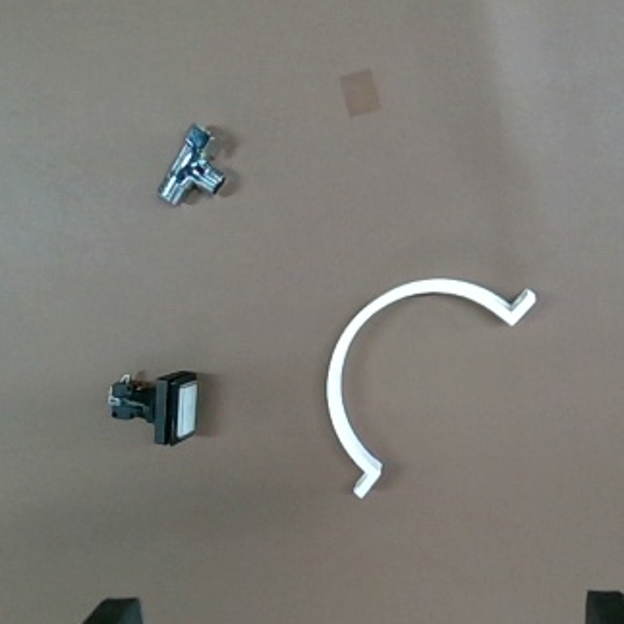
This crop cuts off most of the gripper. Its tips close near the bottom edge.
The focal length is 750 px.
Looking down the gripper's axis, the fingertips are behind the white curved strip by 39.5 cm.
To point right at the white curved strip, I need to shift 3.9 cm right and 5.6 cm up.
